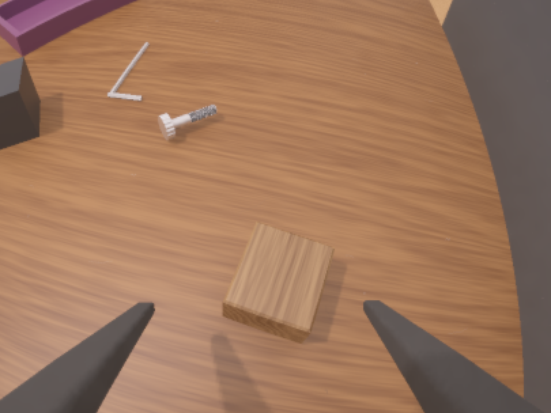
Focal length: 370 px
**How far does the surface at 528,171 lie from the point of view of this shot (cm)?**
36.5

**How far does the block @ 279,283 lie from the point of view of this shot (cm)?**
17.9

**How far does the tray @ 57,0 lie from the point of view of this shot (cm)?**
37.2

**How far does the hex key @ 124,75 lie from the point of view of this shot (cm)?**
28.9

